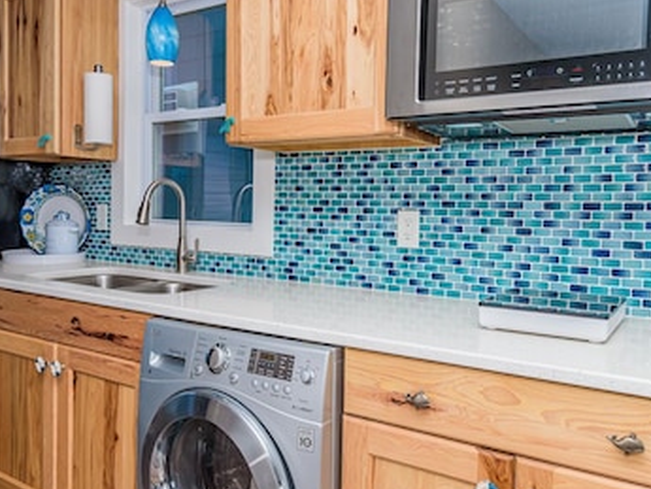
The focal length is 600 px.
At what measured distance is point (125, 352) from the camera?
1783 millimetres

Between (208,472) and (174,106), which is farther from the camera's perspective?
(174,106)

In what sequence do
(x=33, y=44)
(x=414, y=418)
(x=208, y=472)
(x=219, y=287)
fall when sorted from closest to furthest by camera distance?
(x=414, y=418), (x=208, y=472), (x=219, y=287), (x=33, y=44)

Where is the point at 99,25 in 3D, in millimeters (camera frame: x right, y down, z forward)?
(-1024, -989, 2614)

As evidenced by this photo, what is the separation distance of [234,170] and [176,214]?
39 cm

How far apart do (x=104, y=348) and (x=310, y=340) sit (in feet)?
2.52

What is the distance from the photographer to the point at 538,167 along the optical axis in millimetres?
1731

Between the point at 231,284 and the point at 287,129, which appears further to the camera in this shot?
the point at 231,284

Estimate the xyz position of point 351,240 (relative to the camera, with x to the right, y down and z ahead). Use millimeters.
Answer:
(91, -15, 2100)

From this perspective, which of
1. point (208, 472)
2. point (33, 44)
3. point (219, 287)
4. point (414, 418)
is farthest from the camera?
point (33, 44)

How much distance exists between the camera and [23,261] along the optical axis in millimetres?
2482

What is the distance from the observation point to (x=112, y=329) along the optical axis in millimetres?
1811

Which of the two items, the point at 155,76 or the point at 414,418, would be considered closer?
the point at 414,418

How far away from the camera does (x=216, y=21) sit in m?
2.53

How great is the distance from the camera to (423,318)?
158 centimetres

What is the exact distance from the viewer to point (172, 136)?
2689mm

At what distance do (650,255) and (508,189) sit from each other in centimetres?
41

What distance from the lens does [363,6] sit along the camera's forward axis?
1.63m

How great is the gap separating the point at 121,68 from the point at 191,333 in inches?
64.9

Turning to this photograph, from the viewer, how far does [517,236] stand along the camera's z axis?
1777 mm

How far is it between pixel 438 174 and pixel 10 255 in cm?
185

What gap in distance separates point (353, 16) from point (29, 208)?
1.90 m

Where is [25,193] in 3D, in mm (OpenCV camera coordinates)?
(-1500, -256, 2908)
